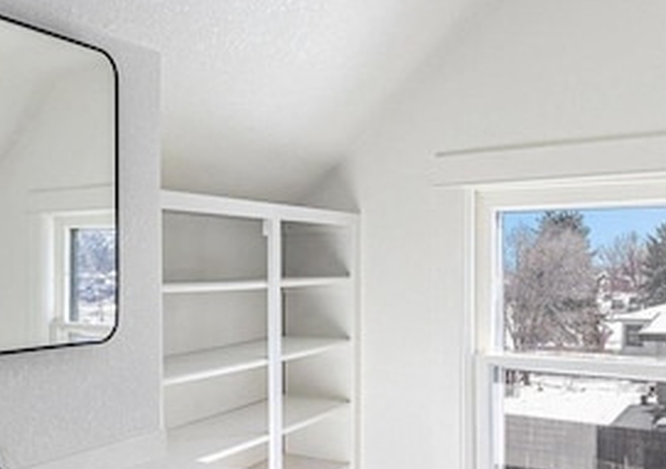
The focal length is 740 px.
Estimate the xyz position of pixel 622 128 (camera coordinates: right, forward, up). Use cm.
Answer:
(87, 247, 31)

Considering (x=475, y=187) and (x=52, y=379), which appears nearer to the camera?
(x=52, y=379)

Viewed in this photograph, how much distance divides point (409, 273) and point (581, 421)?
2.48 ft

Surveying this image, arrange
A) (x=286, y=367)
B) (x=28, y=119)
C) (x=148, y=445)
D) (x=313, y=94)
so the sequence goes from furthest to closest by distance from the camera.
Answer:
(x=286, y=367) → (x=313, y=94) → (x=148, y=445) → (x=28, y=119)

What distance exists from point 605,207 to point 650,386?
0.59 metres

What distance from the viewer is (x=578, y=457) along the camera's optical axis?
8.56ft

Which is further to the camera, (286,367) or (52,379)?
(286,367)

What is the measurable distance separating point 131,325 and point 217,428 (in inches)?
34.0

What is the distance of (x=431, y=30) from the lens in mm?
2595

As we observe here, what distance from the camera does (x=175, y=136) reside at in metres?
2.15

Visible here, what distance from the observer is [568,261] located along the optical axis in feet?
8.68

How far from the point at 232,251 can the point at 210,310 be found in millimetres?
243

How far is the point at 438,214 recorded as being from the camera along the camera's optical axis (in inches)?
107

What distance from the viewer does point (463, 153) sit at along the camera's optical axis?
2.67 m

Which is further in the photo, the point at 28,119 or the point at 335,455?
the point at 335,455

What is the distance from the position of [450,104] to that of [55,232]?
164 centimetres

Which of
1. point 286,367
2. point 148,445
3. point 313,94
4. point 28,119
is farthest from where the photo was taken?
point 286,367

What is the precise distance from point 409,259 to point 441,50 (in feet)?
2.40

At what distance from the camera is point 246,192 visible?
267 cm

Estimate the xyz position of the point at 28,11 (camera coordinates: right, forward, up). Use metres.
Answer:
(-0.59, 1.41, 0.43)

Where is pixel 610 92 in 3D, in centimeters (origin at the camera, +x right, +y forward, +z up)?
(84, 249, 43)

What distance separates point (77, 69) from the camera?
150 cm

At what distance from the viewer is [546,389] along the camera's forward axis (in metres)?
2.66
